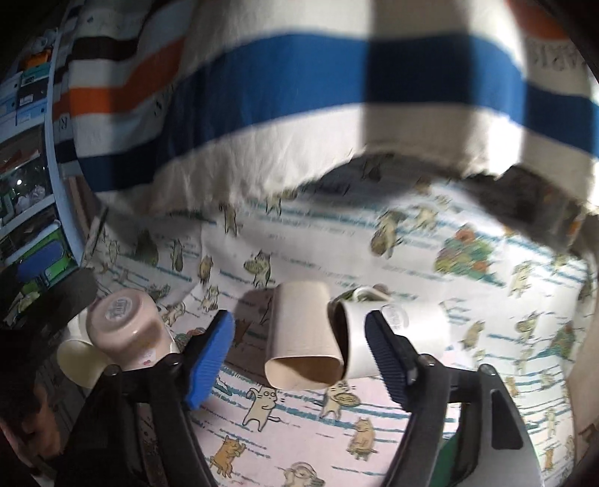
Operator: Camera-to-beige cup @ (305, 334) range? Tell me briefly. It may not be in the frame, in which case answer 'N/A'.
Robot: Somewhere near 7.6 inches.
Operator: Tell me how far it is between the surface at (157, 118) and the surface at (267, 399). Tell me briefly.
Robot: I get 13.9 inches.
Operator: What depth does the camera see the surface at (118, 180) at? Tell me briefly.
Robot: I'd estimate 10.1 inches.
Operator: Can the camera see the cloth right now?
Robot: yes
